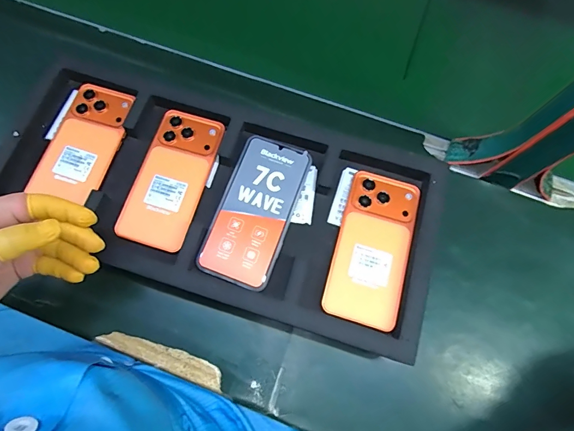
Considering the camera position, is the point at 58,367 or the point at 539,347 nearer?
the point at 58,367

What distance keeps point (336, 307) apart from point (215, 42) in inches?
27.61

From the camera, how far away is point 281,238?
386 millimetres

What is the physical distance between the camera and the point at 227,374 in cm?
38.9

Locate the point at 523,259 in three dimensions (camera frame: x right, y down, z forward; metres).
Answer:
(0.286, 0.053, 0.467)

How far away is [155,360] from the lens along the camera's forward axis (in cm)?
38.5

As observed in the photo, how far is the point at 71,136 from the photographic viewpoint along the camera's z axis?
402 millimetres

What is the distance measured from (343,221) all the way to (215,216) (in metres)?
0.140

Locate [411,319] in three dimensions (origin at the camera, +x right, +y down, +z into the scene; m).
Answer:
(0.119, 0.101, 0.363)

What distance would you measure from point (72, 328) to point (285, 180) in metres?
0.291

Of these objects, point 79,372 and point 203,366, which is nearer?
point 79,372

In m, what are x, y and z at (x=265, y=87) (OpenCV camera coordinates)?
(-0.031, -0.177, 0.499)

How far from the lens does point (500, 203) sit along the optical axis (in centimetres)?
47.9

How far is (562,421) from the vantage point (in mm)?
421

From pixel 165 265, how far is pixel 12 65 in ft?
1.410

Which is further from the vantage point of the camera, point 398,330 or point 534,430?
point 534,430

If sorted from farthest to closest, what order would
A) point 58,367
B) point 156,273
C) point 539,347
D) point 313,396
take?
point 539,347
point 313,396
point 156,273
point 58,367

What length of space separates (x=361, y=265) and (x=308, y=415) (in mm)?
168

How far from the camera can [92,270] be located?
326 millimetres

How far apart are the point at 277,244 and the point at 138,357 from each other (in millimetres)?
197

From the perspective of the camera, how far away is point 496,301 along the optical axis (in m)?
0.440

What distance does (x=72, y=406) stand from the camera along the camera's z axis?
269mm

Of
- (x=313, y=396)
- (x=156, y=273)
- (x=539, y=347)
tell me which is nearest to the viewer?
(x=156, y=273)
